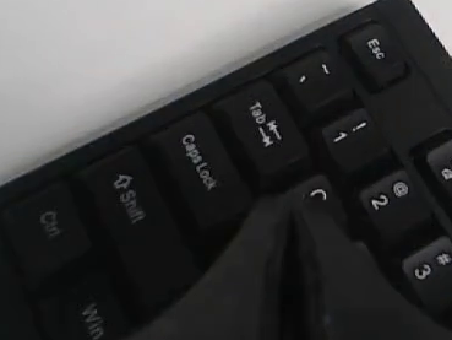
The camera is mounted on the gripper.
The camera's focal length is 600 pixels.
1. How far should the hand move laterally to line up with the keyboard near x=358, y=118, in cm? Round it.
2 centimetres right
2. Distance from the jaw tips to the keyboard along the approach axis, in cm? Round it.
5 centimetres
3. up or down in the picture so the gripper points at the keyboard
Up
